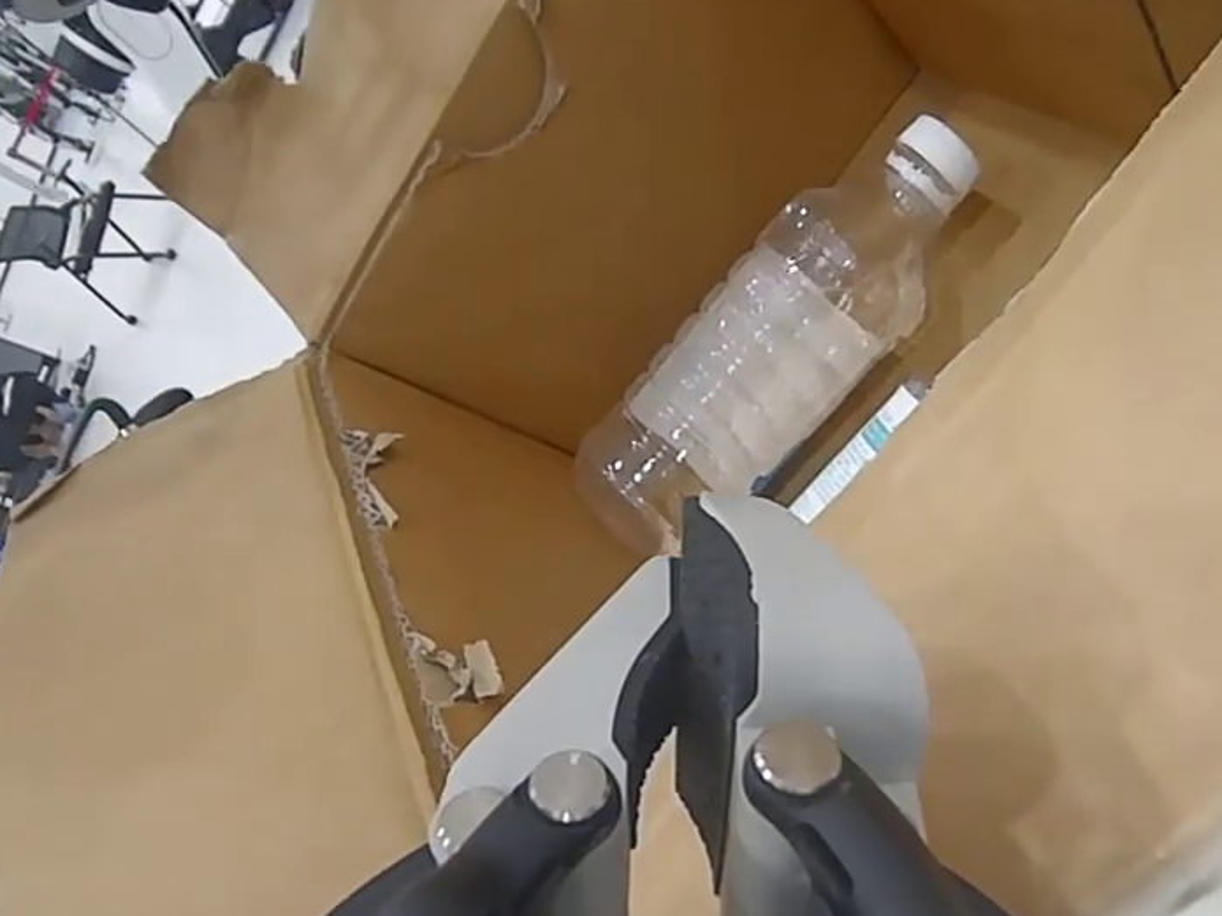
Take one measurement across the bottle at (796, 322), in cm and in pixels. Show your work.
True size ≈ 18.8 cm
Endpoints: (603, 516), (969, 150)
Size in the image = √((969 − 603)² + (516 − 150)²) = 518 px
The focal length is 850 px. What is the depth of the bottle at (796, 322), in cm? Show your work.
Depth = focal length × true size ÷ size in the image = 850 × 18.8 ÷ 518 = 30.8 cm
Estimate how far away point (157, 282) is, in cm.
416.2
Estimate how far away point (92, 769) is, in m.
0.214
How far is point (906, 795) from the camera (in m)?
0.091
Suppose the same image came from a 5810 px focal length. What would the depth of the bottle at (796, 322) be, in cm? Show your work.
Depth = focal length × true size ÷ size in the image = 5810 × 18.8 ÷ 518 = 210.9 cm
